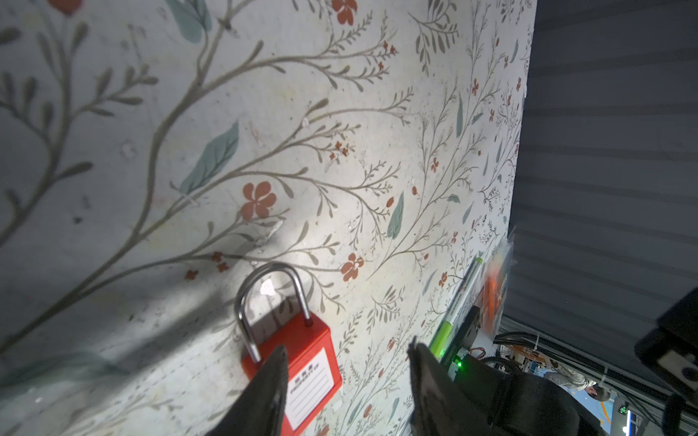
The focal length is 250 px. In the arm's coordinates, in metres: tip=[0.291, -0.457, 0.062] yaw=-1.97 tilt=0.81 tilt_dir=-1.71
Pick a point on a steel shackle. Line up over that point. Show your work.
Steel shackle: pixel (301, 297)
Where the gripper would land: (284, 308)
Error right in the picture ≈ 0.006 m
Error up in the picture ≈ 0.006 m
Picture right, in the arm's axes = (cos(yaw), sin(yaw)) = (cos(-1.97), sin(-1.97)) = (-0.389, -0.921)
Picture up, in the arm's axes = (-sin(yaw), cos(yaw)) = (0.921, -0.389)
Move = error right * picture right + error up * picture up = 0.006 * (-0.389, -0.921) + 0.006 * (0.921, -0.389) = (0.003, -0.008) m
New position = tip + move = (0.291, -0.457) + (0.003, -0.008) = (0.294, -0.465) m
Length of the move = sqrt(0.003^2 + (-0.008)^2) = 0.009 m
Lined up before moving (within 0.02 m)? 0.009 < 0.02, so yes
